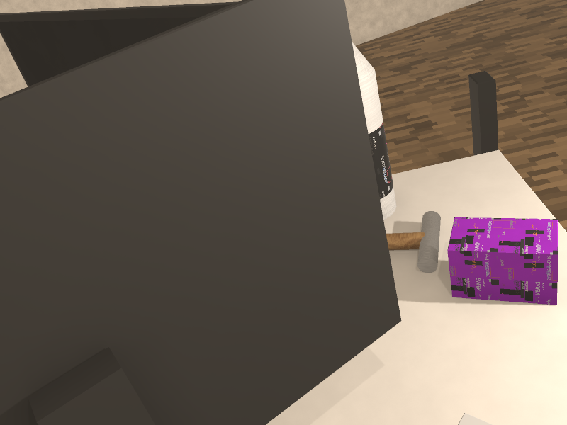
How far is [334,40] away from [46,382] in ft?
0.968

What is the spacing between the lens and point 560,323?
0.638 metres

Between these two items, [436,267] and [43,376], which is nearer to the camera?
[43,376]

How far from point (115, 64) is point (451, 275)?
513 mm

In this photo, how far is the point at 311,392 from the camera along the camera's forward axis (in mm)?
642

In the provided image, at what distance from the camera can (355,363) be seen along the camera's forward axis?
2.172ft

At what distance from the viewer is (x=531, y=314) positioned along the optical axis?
2.160 ft

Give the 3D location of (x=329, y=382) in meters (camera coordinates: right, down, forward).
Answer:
(0.054, 0.198, 0.648)

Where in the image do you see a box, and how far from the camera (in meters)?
[504, 259], 0.648 meters

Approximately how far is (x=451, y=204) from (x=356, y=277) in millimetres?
449

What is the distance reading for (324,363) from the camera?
1.632 feet

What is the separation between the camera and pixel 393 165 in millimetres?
2503

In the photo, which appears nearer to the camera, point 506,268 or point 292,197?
point 292,197

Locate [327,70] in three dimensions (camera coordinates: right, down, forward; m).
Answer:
(0.031, -0.100, 0.390)

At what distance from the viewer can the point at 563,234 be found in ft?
2.490

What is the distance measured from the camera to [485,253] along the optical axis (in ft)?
2.139

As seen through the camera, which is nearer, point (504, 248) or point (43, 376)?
point (43, 376)

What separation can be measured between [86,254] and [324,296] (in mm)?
207
